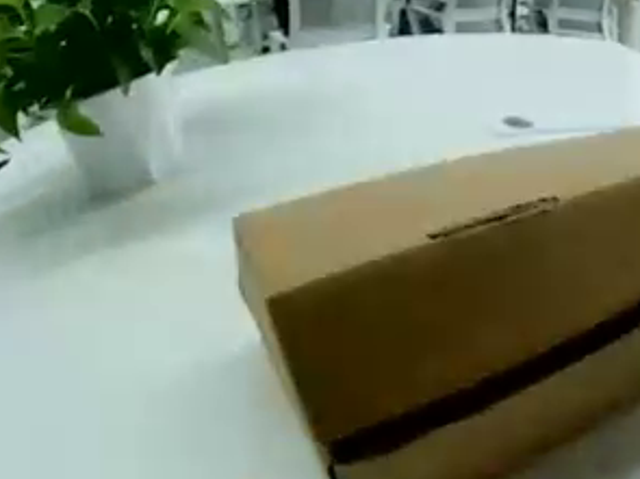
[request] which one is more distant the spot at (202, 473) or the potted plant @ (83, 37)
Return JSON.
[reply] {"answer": "potted plant @ (83, 37)"}
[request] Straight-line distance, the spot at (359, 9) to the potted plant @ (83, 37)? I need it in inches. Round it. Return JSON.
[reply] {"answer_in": 75}
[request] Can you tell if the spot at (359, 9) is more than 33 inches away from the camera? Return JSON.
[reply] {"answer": true}
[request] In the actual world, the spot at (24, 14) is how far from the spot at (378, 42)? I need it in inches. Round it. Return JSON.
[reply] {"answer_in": 32}
